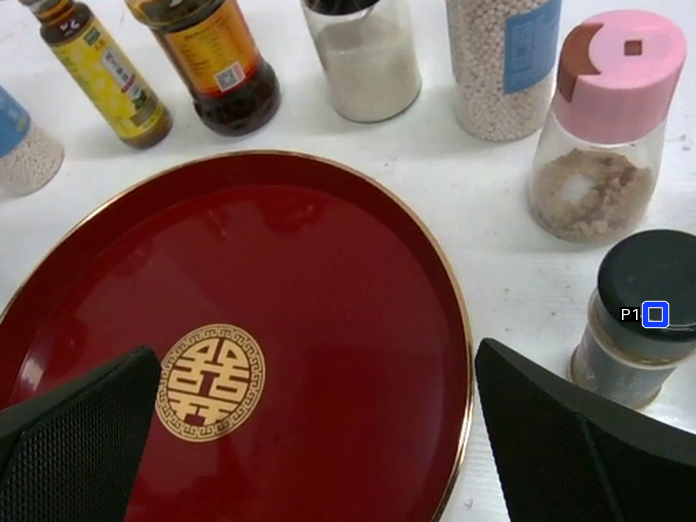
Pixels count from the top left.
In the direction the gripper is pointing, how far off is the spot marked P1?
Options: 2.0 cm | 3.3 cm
2.0 cm
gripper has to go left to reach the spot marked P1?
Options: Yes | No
No
